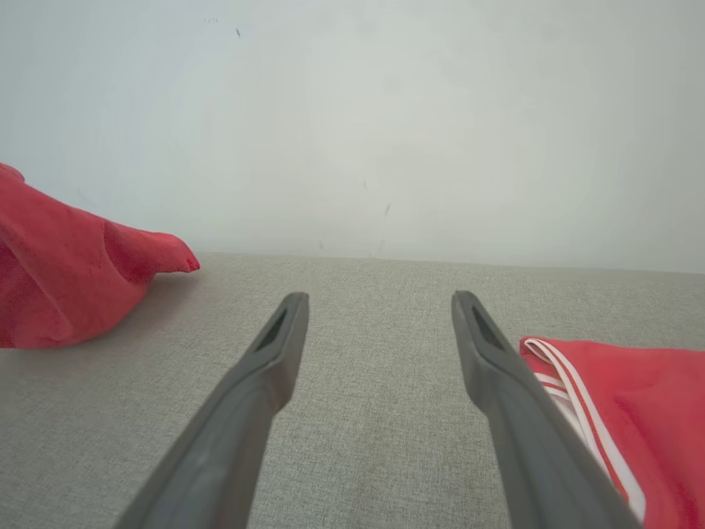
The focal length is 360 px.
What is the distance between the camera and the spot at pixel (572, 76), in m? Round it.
Looks like 0.38 m.
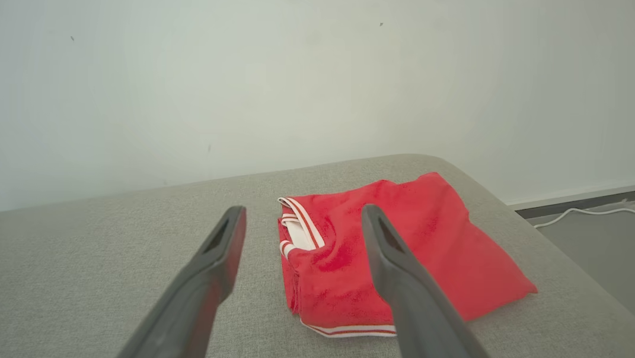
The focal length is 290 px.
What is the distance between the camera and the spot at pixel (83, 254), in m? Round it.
Looks like 0.31 m.
